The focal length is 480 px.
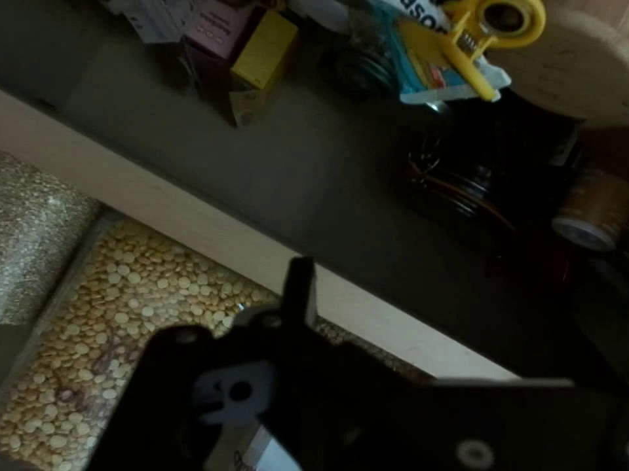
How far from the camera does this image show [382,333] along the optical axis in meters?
0.215

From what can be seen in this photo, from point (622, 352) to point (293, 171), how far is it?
0.381 meters

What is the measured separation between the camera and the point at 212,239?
8.02 inches

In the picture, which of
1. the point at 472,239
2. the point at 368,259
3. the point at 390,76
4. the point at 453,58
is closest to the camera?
the point at 453,58

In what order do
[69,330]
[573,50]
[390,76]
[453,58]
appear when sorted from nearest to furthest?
[453,58] → [573,50] → [69,330] → [390,76]

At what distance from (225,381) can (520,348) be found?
1.562 ft

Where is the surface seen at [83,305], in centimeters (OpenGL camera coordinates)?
(-12.2, -3.7, -26.7)

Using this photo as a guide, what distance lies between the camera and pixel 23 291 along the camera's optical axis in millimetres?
278

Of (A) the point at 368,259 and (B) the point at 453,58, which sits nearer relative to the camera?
(B) the point at 453,58

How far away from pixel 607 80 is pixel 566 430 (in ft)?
0.728

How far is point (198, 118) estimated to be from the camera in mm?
464

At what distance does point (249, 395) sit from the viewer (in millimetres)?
118

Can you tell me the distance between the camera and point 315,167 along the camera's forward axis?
0.483 metres

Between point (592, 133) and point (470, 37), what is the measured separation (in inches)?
6.01

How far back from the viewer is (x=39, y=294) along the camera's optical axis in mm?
283

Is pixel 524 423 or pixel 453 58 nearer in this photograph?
pixel 524 423

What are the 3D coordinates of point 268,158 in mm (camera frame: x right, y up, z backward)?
(-44, 75, -475)

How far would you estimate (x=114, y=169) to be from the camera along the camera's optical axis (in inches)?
7.78

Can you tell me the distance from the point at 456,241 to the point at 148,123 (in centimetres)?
32.5

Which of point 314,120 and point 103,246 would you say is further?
point 314,120

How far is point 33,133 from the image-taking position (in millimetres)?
195

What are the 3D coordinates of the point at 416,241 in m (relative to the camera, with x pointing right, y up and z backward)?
(0.107, -0.006, -0.497)

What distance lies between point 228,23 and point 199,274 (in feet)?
0.697
